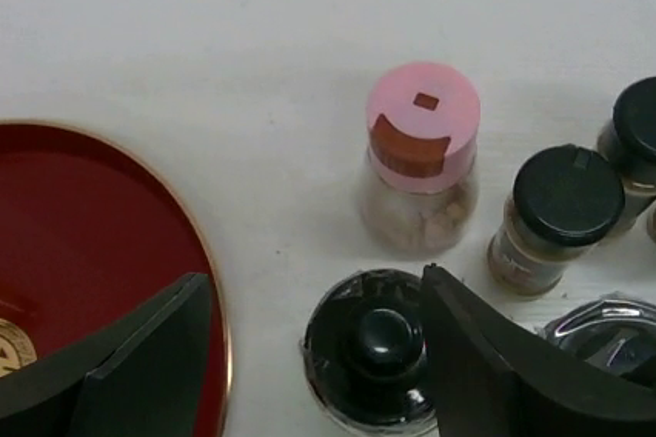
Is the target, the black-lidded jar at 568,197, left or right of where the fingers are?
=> right
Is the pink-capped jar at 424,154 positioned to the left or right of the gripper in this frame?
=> right
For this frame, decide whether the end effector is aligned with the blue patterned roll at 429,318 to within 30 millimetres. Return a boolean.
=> Not in frame
